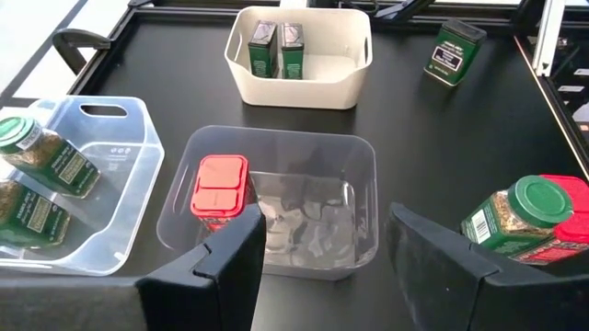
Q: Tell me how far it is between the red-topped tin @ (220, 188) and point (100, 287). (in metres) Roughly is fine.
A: 0.25
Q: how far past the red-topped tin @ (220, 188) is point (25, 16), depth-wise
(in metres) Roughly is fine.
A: 1.87
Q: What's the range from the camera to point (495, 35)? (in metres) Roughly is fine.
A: 0.55
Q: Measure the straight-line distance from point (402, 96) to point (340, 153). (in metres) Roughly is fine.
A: 0.20
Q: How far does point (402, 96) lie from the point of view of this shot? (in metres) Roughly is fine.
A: 0.46
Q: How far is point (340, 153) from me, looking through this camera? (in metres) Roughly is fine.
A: 0.34
